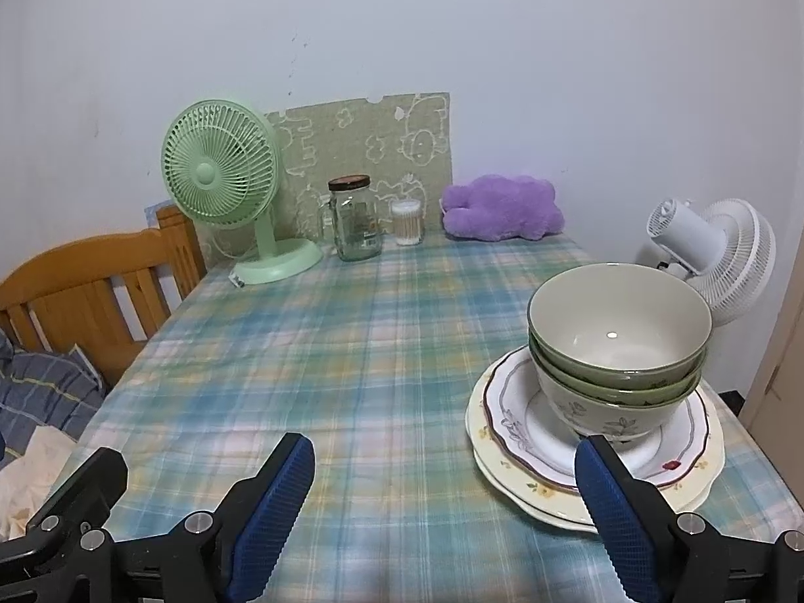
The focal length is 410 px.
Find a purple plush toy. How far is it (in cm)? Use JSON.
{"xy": [496, 207], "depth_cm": 70.1}
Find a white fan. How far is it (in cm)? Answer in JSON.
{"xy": [726, 245], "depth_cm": 64.2}
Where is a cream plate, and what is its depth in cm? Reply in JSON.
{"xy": [513, 480], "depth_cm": 24.4}
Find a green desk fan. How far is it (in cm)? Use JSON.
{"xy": [221, 156], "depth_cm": 47.8}
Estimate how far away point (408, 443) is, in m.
0.33
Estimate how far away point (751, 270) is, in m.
0.57
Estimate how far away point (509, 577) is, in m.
0.22
